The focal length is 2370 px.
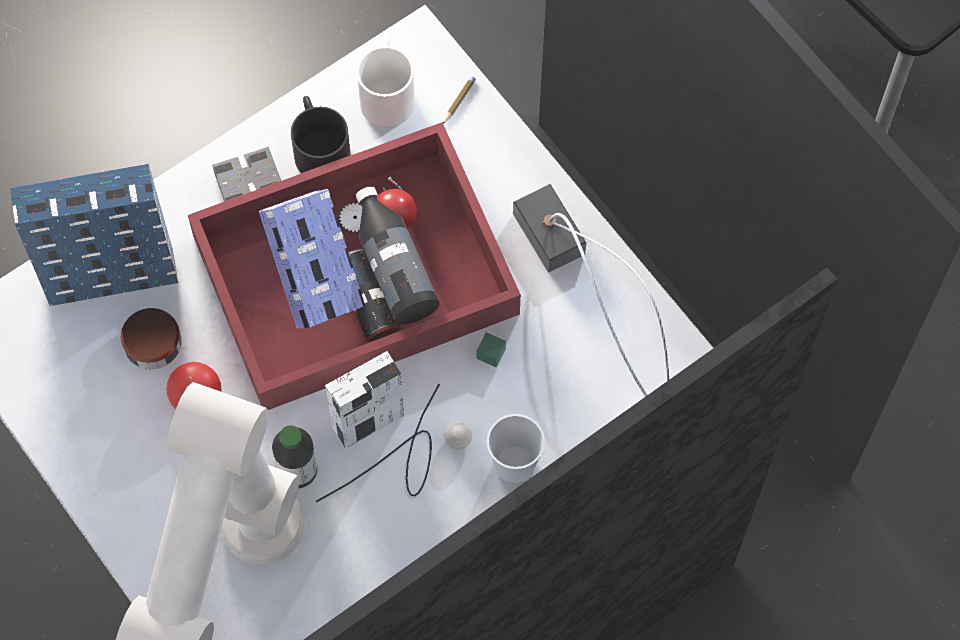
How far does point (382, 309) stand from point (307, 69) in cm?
113.3

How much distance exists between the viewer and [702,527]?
363.4 centimetres

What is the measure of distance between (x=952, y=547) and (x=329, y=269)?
1.328 metres

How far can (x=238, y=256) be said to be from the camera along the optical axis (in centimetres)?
350.4

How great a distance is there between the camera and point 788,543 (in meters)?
4.092

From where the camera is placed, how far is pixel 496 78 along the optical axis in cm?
443.4

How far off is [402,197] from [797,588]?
1.090 m

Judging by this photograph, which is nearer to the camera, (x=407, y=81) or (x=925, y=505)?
(x=407, y=81)

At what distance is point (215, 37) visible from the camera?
446.4 centimetres

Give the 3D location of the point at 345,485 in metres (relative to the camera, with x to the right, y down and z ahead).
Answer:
(-0.191, 0.235, 3.370)

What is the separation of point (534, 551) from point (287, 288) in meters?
0.590

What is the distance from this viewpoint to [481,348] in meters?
3.419

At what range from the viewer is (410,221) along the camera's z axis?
11.427 ft

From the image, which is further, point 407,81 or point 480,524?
point 407,81

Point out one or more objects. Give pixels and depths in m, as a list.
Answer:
- box (365, 399): 3.266 m
- gear (350, 216): 3.522 m

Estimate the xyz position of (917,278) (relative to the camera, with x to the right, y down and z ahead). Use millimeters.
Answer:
(617, -59, 3348)

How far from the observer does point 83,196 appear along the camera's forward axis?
3.228 meters

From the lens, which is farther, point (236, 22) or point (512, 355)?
point (236, 22)
